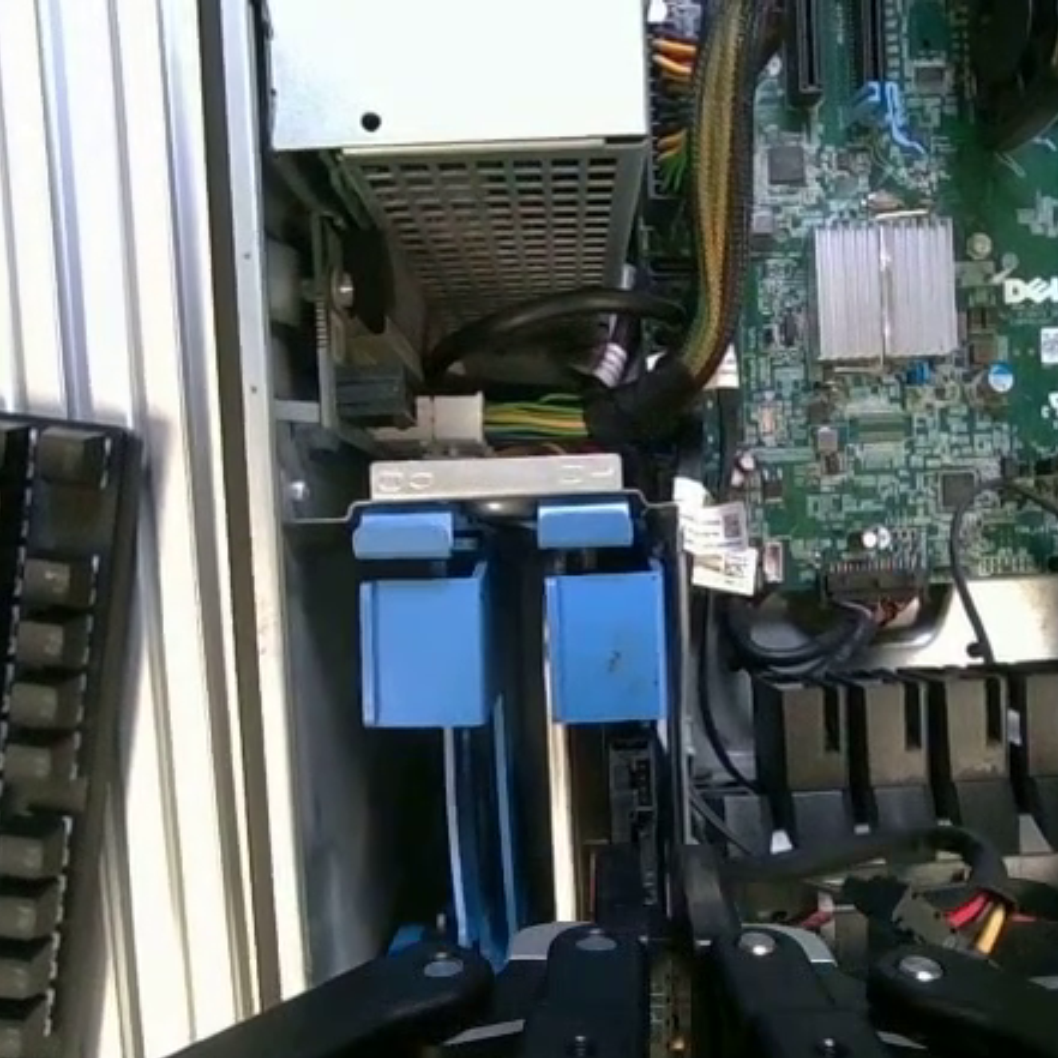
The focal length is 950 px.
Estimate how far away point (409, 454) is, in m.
0.222
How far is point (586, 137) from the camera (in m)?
0.157
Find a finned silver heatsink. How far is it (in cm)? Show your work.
Location: (881, 274)
Edge pixels: (811, 296), (952, 288)
Apparent size = sqrt((952 - 811)^2 + (296 - 288)^2) = 141 px
Physical size ≈ 4.5 cm
Depth = focal length * physical size / apparent size = 950 * 4.5 / 141 = 30.3 cm
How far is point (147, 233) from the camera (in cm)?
32.2
